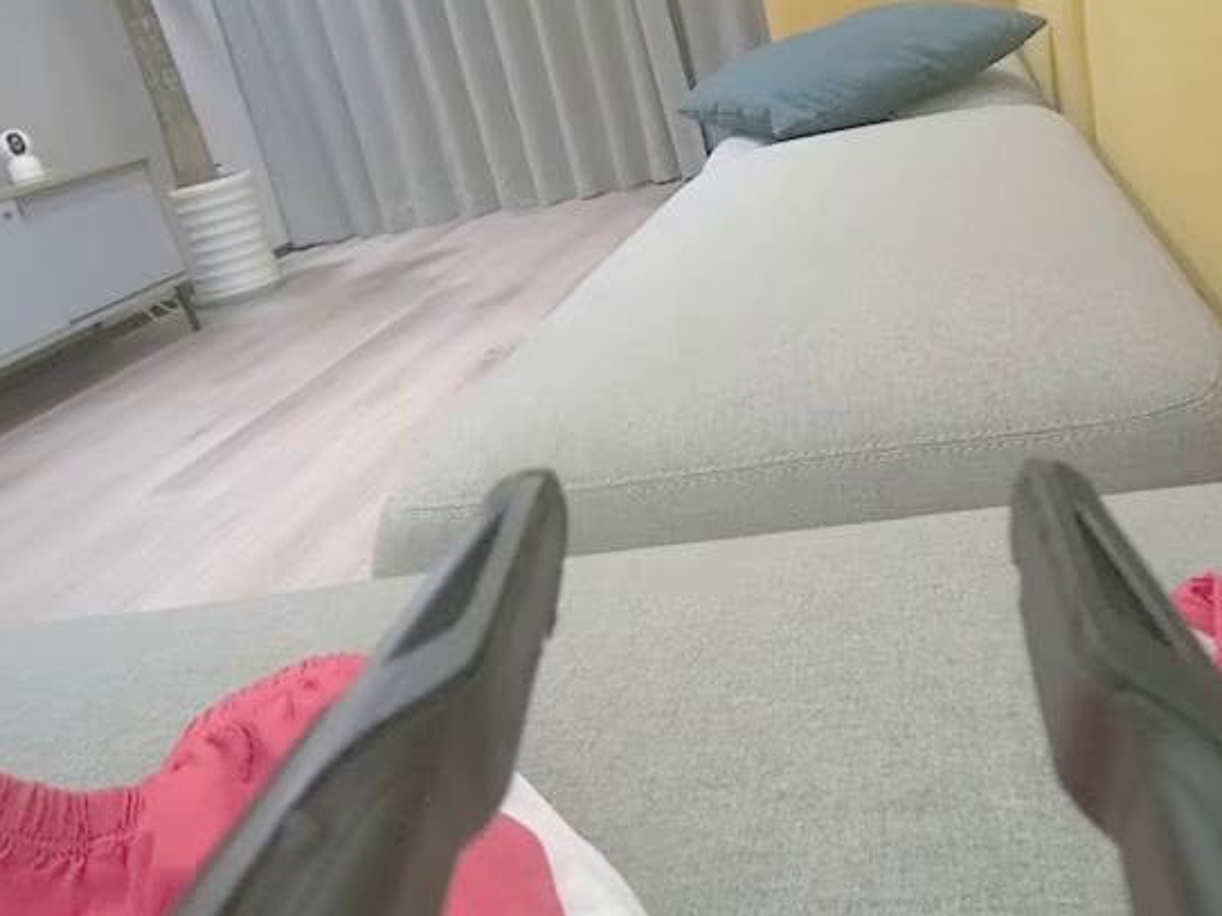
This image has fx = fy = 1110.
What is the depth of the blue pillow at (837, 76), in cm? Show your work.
Physical span ≈ 52.2 cm
Endpoints: (705, 123), (1019, 12)
Span in pixels = √((1019 − 705)² + (123 − 12)²) = 333 px
Depth = focal length × physical span ÷ span in pixels = 1110 × 52.2 ÷ 333 = 174.0 cm
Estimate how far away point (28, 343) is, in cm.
255.9
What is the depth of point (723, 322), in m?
0.78
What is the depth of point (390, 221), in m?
4.11
